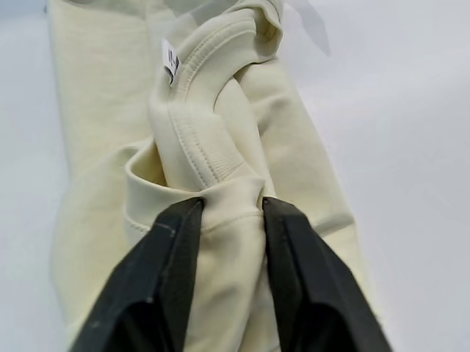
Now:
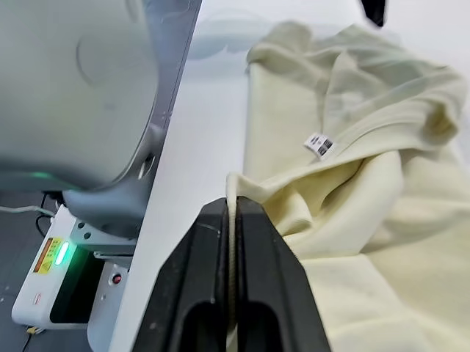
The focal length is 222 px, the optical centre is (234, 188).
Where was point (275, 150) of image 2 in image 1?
[74, 99]
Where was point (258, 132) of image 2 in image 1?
[56, 80]
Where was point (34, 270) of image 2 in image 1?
out of view
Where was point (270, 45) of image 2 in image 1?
out of view
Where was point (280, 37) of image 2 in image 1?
out of view
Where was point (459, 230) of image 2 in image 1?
[264, 147]
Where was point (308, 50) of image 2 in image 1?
out of view
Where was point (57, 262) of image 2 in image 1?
out of view
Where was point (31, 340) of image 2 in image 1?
out of view
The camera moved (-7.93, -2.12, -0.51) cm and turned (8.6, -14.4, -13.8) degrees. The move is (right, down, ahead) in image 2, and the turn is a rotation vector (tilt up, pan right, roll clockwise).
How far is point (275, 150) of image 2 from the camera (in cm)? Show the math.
Match in image 1: (74, 99)
Lens distortion: small
Without the rotation = (74, 99) rotated by (-8.6, 14.4, 13.8) degrees = (169, 120)
Disparity in x = 169 - 275 = -106 px
Pixels from centre = 169 - 234 = -65 px
Depth = (focal length · move right - pixels from centre · move ahead) / disparity = (222 · (-7.93) - (-65) · (-0.51)) / (-106) = (-1760.46 - 33.15) / (-106) = -1793.61 / (-106) = 16.9 cm
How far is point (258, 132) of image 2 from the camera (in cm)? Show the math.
Match in image 1: (56, 80)
Lens distortion: small
Without the rotation = (56, 80) rotated by (-8.6, 14.4, 13.8) degrees = (161, 104)
Disparity in x = 161 - 258 = -97 px
Pixels from centre = 161 - 234 = -73 px
Depth = (focal length · move right - pixels from centre · move ahead) / disparity = (222 · (-7.93) - (-73) · (-0.51)) / (-97) = (-1760.46 - 37.23) / (-97) = -1797.69 / (-97) = 18.5 cm
